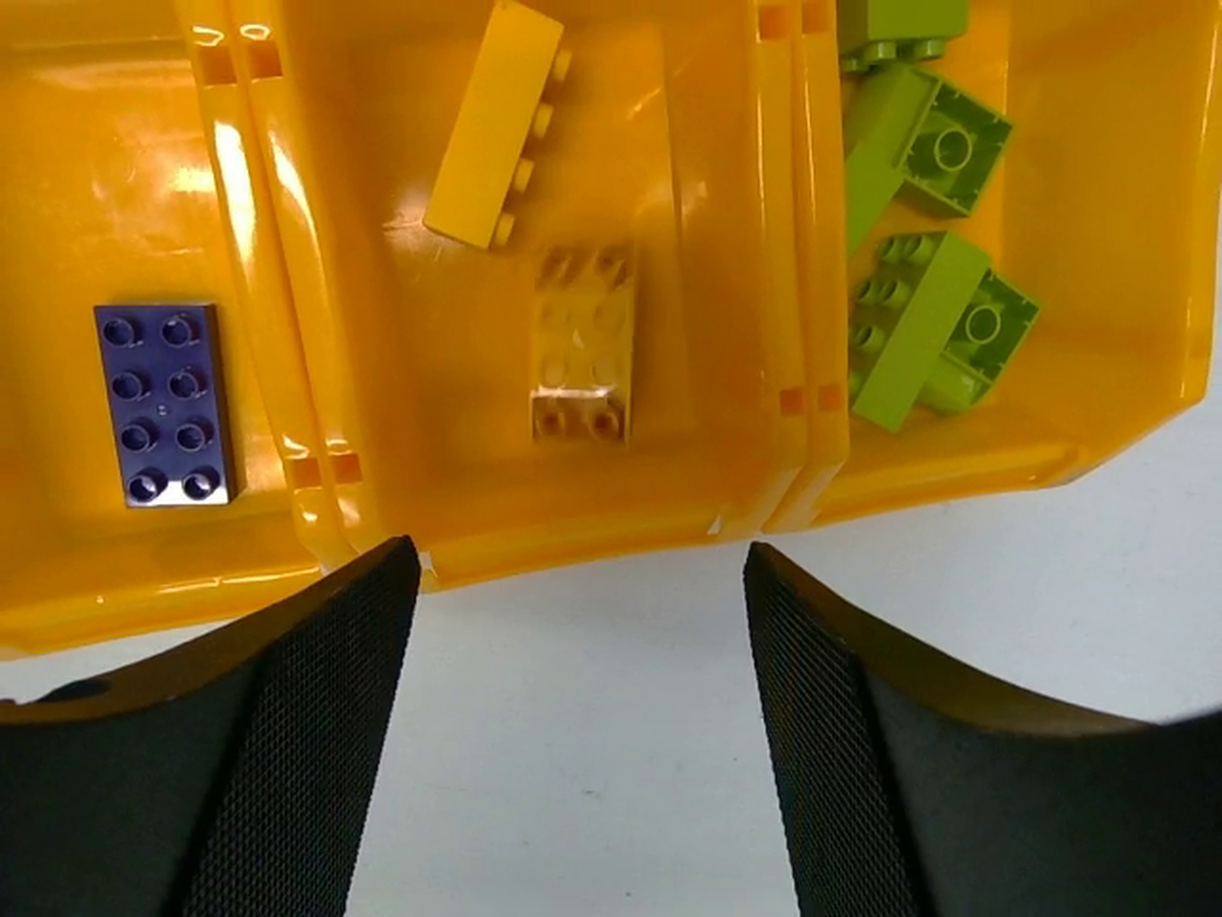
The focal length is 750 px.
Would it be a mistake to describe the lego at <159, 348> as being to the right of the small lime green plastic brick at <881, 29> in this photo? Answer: Yes.
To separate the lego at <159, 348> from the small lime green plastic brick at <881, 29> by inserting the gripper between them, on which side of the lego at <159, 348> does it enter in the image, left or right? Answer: Right.
